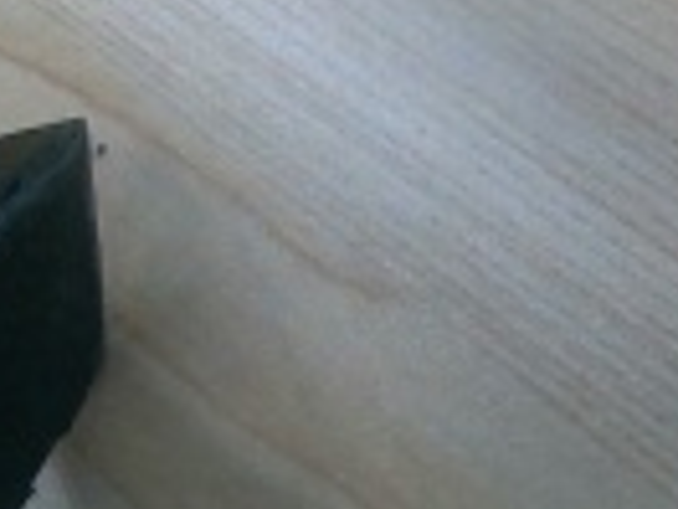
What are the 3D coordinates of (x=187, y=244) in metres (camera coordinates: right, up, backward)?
(-0.018, 0.002, -0.139)

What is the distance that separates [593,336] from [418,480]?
0.084ft

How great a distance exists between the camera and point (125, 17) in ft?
0.498

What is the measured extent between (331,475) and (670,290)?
0.044 m

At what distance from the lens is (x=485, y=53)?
0.466ft

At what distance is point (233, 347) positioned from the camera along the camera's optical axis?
134 mm

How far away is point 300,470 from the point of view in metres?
0.128

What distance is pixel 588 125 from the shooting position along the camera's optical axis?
0.137m

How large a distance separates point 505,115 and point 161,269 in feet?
0.152

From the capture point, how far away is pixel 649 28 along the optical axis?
14.0 cm

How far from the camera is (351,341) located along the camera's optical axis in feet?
0.432

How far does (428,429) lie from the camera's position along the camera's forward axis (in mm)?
127

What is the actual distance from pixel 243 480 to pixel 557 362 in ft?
0.122

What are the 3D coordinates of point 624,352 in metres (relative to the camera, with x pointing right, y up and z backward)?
(0.033, -0.011, -0.127)

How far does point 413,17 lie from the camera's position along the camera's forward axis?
145 mm

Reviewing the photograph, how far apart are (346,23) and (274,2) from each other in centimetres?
1.0

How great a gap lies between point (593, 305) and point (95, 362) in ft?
0.189

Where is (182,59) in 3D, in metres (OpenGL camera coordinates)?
(-0.020, 0.026, -0.148)
